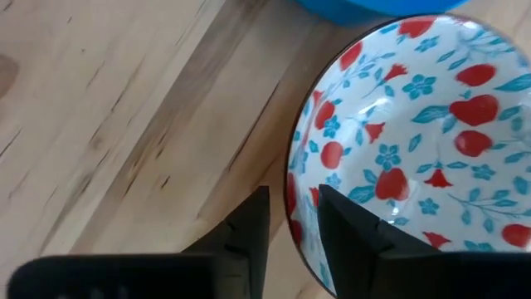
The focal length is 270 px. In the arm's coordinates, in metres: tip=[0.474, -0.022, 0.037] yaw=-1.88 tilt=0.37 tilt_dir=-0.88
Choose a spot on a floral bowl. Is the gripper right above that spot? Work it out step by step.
Floral bowl: pixel (411, 132)
Going straight down, the gripper lands at: (294, 195)
Offset right in the image ≈ 0.077 m
Offset up in the image ≈ 0.027 m
Image right, in the arm's axes = (cos(yaw), sin(yaw)) = (cos(-1.88), sin(-1.88)) = (-0.304, -0.953)
Image up, in the arm's axes = (-sin(yaw), cos(yaw)) = (0.953, -0.304)
Move = offset right × image right + offset up × image up = 0.077 × (-0.304, -0.953) + 0.027 × (0.953, -0.304) = (0.002, -0.082) m
Goal = tip + move = (0.474, -0.022) + (0.002, -0.082) = (0.476, -0.104) m
Distance to move = √(0.002² + (-0.082)²) = 0.082 m
Lined up (within 0.02 m)? 0.082 ≥ 0.02, so no
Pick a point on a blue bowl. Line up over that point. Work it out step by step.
Blue bowl: pixel (349, 12)
Going straight down, the gripper lands at: (294, 195)
Offset right in the image ≈ 0.029 m
Offset up in the image ≈ 0.081 m
Image right, in the arm's axes = (cos(yaw), sin(yaw)) = (cos(-1.88), sin(-1.88)) = (-0.304, -0.953)
Image up, in the arm's axes = (-sin(yaw), cos(yaw)) = (0.953, -0.304)
Move = offset right × image right + offset up × image up = 0.029 × (-0.304, -0.953) + 0.081 × (0.953, -0.304) = (0.068, -0.052) m
Goal = tip + move = (0.474, -0.022) + (0.068, -0.052) = (0.542, -0.074) m
Distance to move = √(0.068² + (-0.052)²) = 0.086 m
Lined up to begin with (within 0.02 m)? 0.086 ≥ 0.02, so no
